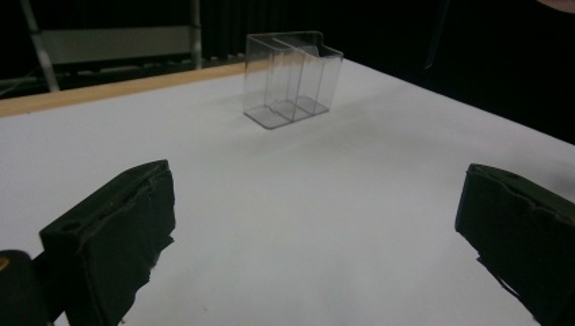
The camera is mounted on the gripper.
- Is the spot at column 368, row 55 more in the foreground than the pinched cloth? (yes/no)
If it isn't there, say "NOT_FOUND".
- NOT_FOUND
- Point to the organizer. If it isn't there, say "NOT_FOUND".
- column 292, row 76
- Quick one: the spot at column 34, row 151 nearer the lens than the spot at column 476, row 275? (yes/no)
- No.
